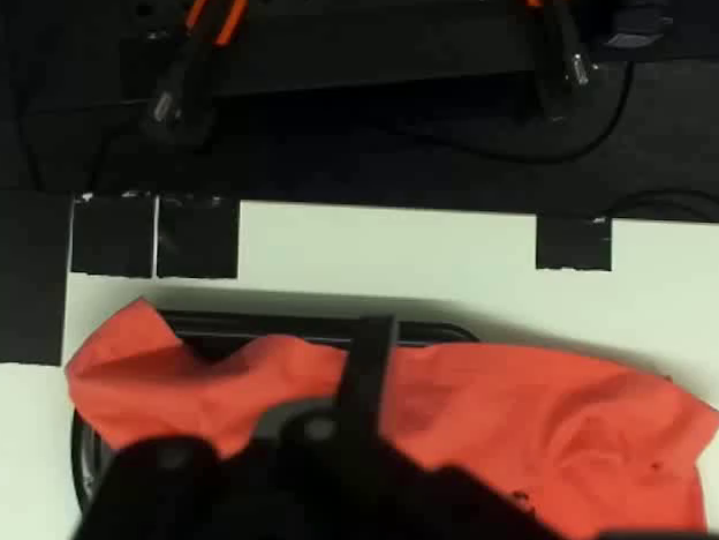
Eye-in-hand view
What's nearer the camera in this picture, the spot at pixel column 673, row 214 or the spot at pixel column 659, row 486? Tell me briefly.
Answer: the spot at pixel column 659, row 486
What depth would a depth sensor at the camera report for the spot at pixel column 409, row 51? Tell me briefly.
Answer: I'd say 23.1 inches.
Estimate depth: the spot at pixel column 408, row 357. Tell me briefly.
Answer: It's roughly 20.3 inches from the lens.
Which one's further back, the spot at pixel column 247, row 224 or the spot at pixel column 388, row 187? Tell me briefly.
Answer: Looks like the spot at pixel column 388, row 187.
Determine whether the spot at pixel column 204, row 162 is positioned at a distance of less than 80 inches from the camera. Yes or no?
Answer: Yes
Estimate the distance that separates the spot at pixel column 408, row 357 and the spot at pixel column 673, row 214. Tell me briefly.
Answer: Somewhere around 33.6 inches.
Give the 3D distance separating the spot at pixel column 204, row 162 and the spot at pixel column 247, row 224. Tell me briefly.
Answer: Around 29.1 inches.
